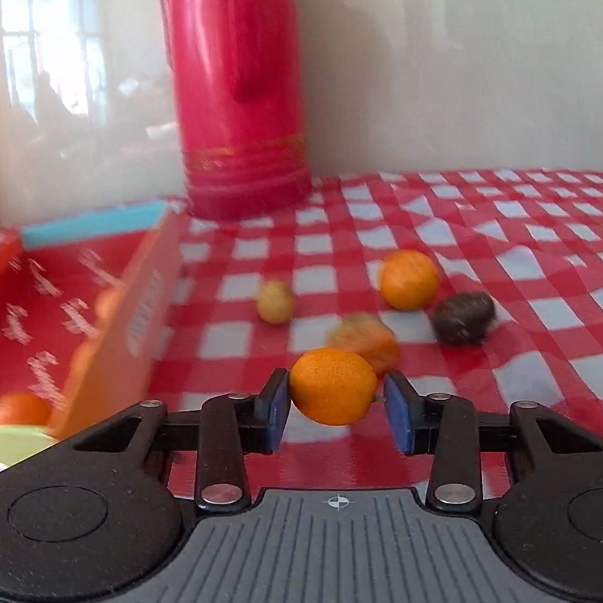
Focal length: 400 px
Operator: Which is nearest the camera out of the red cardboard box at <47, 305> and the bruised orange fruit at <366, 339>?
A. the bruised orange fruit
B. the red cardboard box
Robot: A.
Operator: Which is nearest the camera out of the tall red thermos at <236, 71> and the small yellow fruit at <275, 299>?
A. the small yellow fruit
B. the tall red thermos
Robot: A.
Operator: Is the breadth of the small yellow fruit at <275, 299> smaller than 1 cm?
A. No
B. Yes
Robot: A.
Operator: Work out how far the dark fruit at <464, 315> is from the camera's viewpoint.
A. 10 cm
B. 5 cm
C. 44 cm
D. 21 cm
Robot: D.
